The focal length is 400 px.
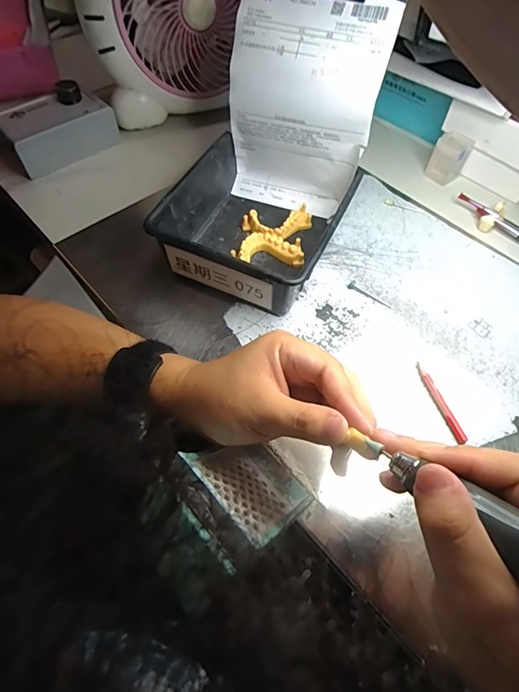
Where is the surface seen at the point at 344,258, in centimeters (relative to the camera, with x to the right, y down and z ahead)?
(9.4, -9.7, 44.2)

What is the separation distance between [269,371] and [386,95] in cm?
51.0

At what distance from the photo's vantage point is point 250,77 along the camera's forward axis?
397 mm

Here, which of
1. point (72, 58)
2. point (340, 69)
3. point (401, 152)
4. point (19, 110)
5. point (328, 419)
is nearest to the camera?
point (328, 419)

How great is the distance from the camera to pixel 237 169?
1.585ft

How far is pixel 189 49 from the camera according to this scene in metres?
0.512

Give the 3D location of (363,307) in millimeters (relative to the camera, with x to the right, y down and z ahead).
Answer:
(106, -39, 406)

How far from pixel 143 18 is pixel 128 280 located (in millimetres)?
323

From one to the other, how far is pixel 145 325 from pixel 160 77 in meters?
0.361

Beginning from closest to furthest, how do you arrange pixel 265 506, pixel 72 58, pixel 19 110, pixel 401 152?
pixel 265 506 → pixel 19 110 → pixel 401 152 → pixel 72 58

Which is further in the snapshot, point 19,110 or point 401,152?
point 401,152

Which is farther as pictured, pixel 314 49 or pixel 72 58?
pixel 72 58

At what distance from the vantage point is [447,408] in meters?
0.342

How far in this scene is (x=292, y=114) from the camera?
0.400 metres

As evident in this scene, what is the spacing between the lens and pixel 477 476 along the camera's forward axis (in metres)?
0.185

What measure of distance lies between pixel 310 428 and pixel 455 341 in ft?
0.749

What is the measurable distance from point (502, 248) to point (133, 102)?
0.497m

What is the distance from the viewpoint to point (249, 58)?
1.275 feet

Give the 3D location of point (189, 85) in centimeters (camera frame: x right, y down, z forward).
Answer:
(-9.8, -36.1, 55.4)

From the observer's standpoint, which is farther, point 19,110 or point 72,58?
point 72,58

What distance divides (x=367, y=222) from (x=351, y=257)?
0.205 feet

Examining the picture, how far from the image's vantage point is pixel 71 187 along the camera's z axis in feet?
1.706

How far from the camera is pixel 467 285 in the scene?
424 millimetres
